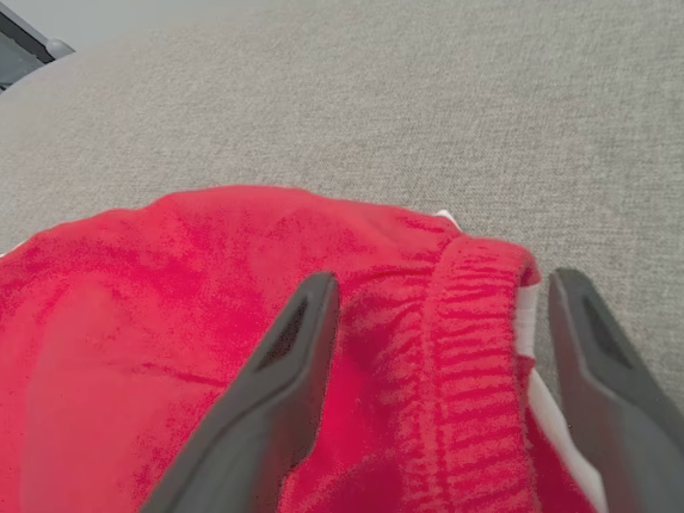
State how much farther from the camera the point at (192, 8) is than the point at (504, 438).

Around 66.4 cm

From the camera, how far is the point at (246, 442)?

Around 7.7 cm

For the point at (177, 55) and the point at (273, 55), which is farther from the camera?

The point at (177, 55)

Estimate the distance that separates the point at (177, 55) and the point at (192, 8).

Around 44.6 cm

